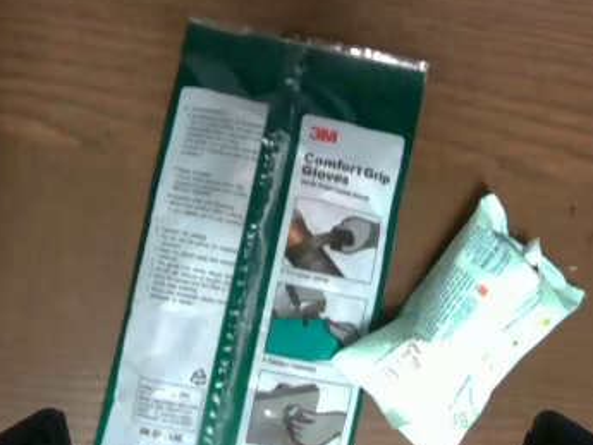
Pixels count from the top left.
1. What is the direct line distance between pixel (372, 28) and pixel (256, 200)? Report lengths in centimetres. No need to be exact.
Best guess: 12 cm.
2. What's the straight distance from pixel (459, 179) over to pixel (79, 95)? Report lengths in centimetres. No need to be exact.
About 22 cm.
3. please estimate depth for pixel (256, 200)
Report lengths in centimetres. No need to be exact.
About 30 cm from the camera.
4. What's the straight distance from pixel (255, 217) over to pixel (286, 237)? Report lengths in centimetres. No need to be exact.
roughly 2 cm
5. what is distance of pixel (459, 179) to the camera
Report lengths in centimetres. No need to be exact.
The camera is 32 cm from pixel (459, 179).
